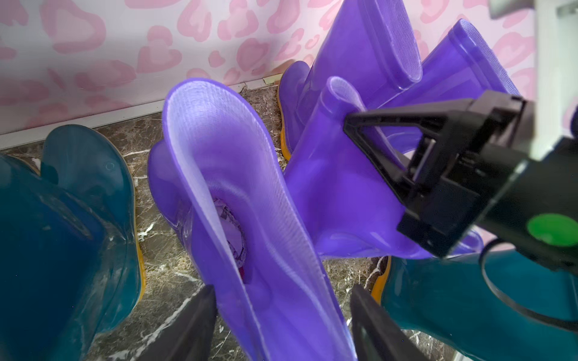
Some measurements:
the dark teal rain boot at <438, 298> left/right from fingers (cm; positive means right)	+24.3
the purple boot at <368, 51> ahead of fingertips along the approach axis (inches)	7.3
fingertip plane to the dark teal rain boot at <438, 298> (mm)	139
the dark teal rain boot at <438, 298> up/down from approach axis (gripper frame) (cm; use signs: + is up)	-20.8
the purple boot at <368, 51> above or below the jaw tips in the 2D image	above
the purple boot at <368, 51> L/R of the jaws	right
